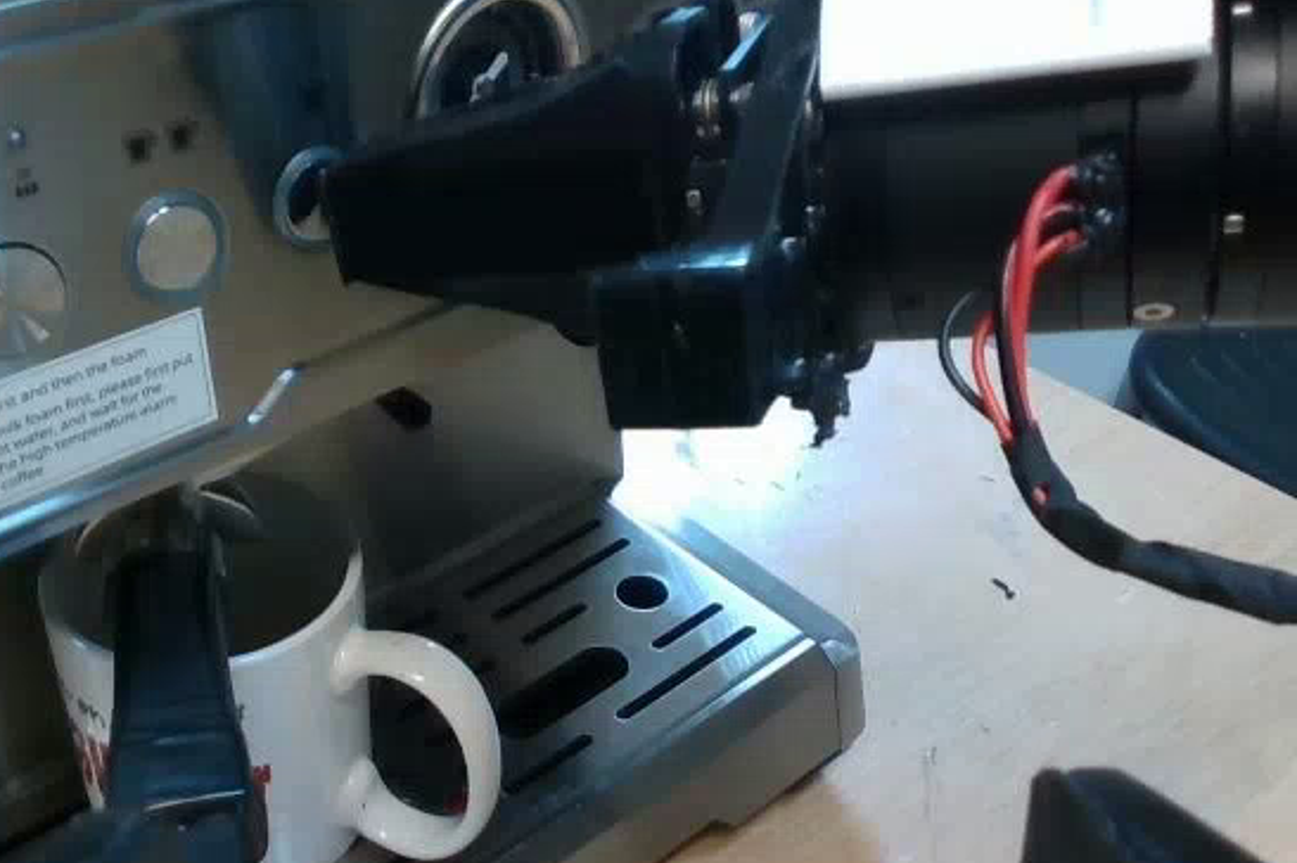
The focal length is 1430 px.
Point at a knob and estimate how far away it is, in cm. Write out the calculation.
Position in the image: (10, 297)
Endpoints: (7, 243), (7, 356)
Size in the image = 356 - 243 = 113 px
True size ≈ 1.9 cm
Distance = focal length × true size / size in the image = 1430 × 1.9 / 113 = 24.0 cm
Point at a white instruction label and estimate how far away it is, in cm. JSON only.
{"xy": [29, 430], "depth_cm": 24.3}
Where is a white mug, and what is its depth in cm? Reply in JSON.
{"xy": [290, 681], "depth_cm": 35.5}
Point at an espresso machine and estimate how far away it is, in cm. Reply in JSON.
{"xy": [65, 112], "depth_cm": 21.9}
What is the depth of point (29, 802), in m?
0.425
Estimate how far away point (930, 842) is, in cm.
50.6
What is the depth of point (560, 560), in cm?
52.4
